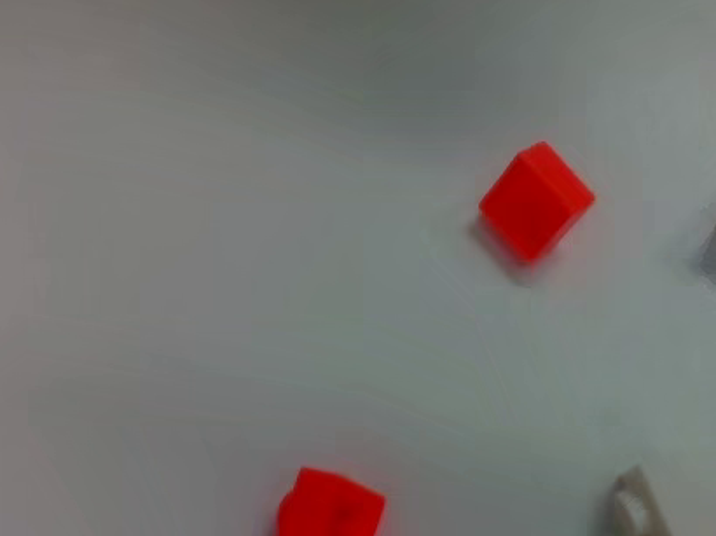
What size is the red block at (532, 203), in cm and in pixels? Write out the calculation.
Physical size ≈ 1.8 cm
Edges: (500, 236), (568, 168)
Size in pixels = √((568 − 500)² + (236 − 168)²) = 96 px
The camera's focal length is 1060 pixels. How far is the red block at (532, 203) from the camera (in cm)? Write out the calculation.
Depth = focal length × physical size ÷ size in pixels = 1060 × 1.8 ÷ 96 = 19.9 cm
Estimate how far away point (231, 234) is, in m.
0.205
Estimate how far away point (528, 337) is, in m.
0.207
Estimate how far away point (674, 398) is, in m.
0.207
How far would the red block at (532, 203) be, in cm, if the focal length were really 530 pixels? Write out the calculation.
Depth = focal length × physical size ÷ size in pixels = 530 × 1.8 ÷ 96 = 9.9 cm
